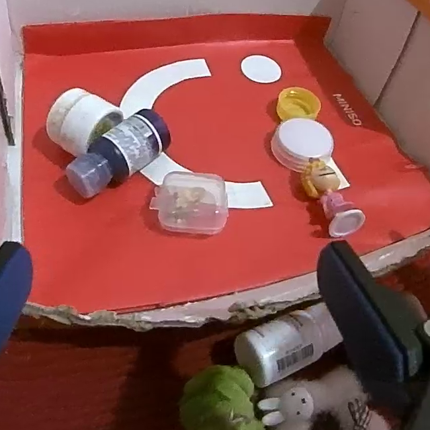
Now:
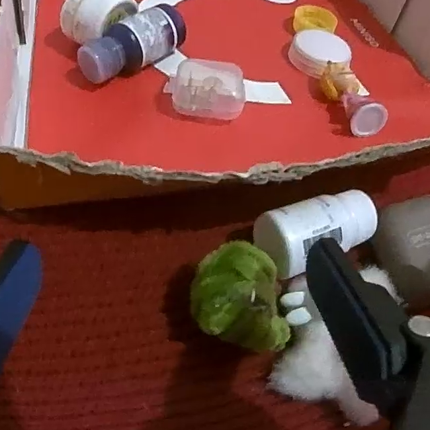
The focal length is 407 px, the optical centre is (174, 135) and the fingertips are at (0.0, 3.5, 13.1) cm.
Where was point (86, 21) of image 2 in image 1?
[72, 135]
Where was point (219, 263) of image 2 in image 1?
[203, 385]
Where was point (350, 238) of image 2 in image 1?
[322, 349]
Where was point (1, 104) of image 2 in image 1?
out of view
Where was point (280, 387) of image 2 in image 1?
out of view
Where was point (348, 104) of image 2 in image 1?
[327, 208]
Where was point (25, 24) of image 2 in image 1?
[13, 127]
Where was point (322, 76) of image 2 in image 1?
[303, 173]
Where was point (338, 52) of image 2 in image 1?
[320, 145]
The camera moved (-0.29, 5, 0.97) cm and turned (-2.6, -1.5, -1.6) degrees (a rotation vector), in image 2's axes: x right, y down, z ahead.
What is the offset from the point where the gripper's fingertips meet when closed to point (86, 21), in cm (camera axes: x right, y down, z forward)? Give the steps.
In image 1: (72, 135)
Lens distortion: small
Corrected for the turn = (72, 135) rotated by (2.6, 1.5, 1.6) degrees = (83, 114)
Shift in y = 114 − 21 = 93 px
Pixels from centre = 114 − 135 = -21 px
Depth = (focal length × move down − pixels from centre × move ahead) ÷ shift = (407 × 5 − (-21) × 0.97) ÷ 93 = (2035 − (-20.37)) ÷ 93 = 2055.37 ÷ 93 = 22.1 cm
Right of the camera ≈ -5.0 cm
Down from the camera ≈ -6.5 cm
Offset = (right, down, depth) − fingertips = (-5.0, -6.5, 22.1) − (0.0, 3.5, 13.1) = (-5.0, -10.0, 9.0) cm
Between the fingers? no
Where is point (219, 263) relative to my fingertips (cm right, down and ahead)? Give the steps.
In image 1: (203, 385)
Lens distortion: too large to triangulate
Depth ≈ 13.5 cm
Right of the camera ≈ 1.6 cm
Down from the camera ≈ 4.4 cm
Offset = (right, down, depth) − fingertips = (1.6, 4.4, 13.5) − (0.0, 3.5, 13.1) = (1.6, 0.9, 0.4) cm
Between the fingers? maybe
